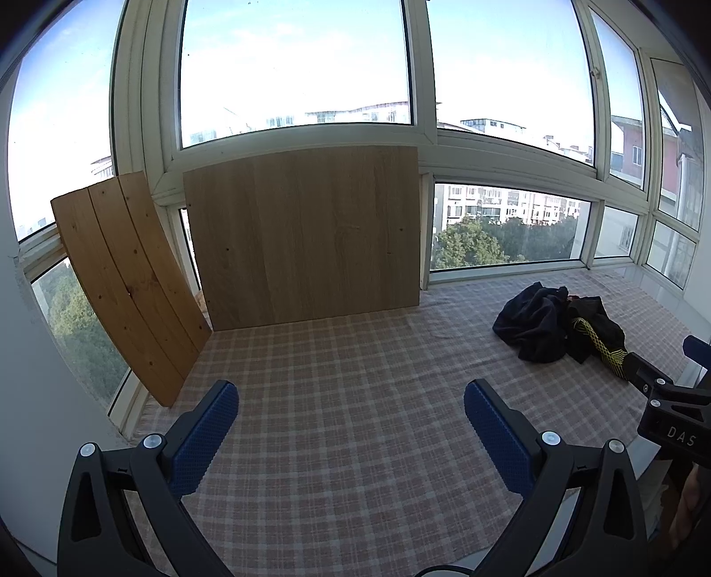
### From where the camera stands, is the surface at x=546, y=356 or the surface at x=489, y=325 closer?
surface at x=546, y=356

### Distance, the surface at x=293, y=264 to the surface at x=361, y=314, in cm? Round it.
21

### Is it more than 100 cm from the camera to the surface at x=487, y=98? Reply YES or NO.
NO

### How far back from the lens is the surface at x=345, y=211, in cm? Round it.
59

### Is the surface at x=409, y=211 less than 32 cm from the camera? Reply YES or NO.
NO

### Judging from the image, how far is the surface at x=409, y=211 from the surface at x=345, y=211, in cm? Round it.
15

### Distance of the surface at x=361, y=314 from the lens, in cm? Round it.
70

